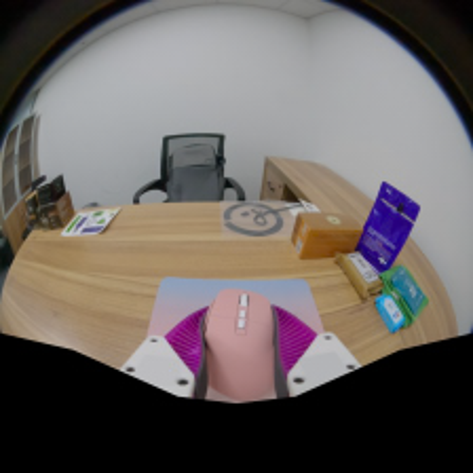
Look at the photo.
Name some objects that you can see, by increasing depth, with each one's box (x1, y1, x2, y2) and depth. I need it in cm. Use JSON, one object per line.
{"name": "blue pink mouse pad", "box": [148, 277, 323, 336], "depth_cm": 27.6}
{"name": "purple pouch", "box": [357, 182, 420, 272], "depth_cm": 31.2}
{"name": "brown snack package", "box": [336, 251, 382, 300], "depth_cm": 31.9}
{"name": "brown cardboard box", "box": [291, 213, 363, 260], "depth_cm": 34.7}
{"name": "white green booklet", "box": [61, 207, 120, 236], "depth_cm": 44.5}
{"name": "black office chair", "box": [133, 133, 245, 205], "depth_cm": 104.4}
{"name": "wooden cabinet", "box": [260, 158, 298, 203], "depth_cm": 106.0}

